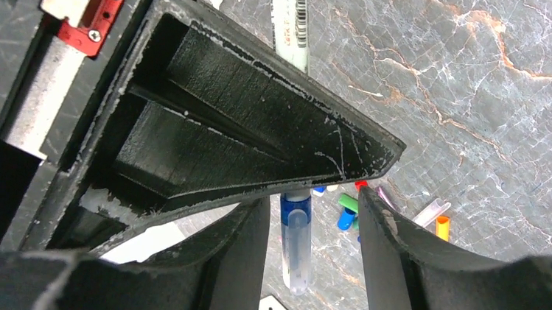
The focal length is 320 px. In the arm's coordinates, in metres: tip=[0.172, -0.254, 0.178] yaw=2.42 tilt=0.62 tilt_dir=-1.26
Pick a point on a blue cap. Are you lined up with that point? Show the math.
Blue cap: pixel (348, 215)
Spot straight below the gripper: (417, 81)
Gap right in the image ≈ -0.050 m
Gap up in the image ≈ -0.168 m
Image right, in the arm's axes = (cos(yaw), sin(yaw)) = (cos(2.42), sin(2.42)) = (-0.751, 0.661)
Image up, in the arm's axes = (-sin(yaw), cos(yaw)) = (-0.661, -0.751)
Move = gap right × image right + gap up × image up = -0.050 × (-0.751, 0.661) + (-0.168) × (-0.661, -0.751) = (0.149, 0.093) m
Goal = tip + move = (0.172, -0.254) + (0.149, 0.093) = (0.321, -0.161) m
Length of the move = √(0.149² + 0.093²) = 0.176 m
Lined up (within 0.02 m)? 0.176 ≥ 0.02, so no
